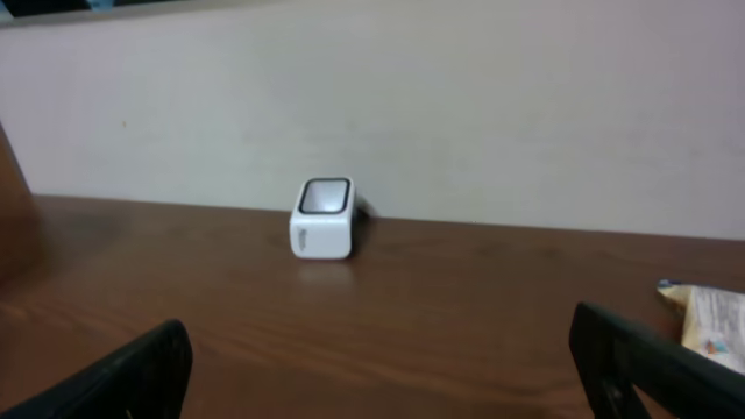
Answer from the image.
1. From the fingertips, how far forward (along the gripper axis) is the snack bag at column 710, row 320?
Around 7.7 inches to go.
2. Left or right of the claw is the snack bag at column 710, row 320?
Going by the photo, right.
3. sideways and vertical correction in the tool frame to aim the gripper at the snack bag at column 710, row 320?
Move the gripper 12.1 inches to the right and 6.4 inches down.
